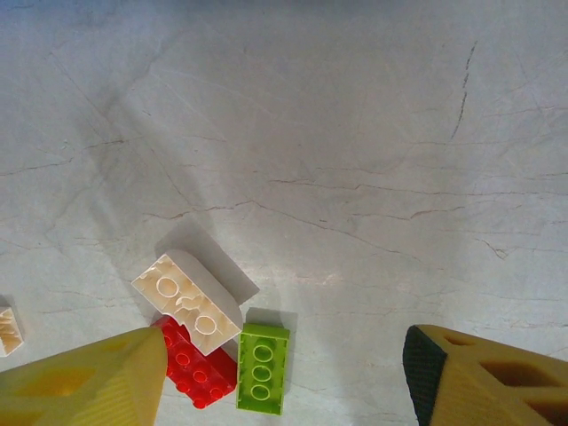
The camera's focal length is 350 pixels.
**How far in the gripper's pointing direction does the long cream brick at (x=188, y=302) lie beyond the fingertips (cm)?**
9.4 cm.

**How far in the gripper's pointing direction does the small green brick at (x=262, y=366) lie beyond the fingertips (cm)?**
9.0 cm.

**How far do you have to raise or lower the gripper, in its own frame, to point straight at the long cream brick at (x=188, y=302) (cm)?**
Down by 6.5 cm.

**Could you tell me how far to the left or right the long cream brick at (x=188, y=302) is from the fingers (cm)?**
Left by 5.6 cm.

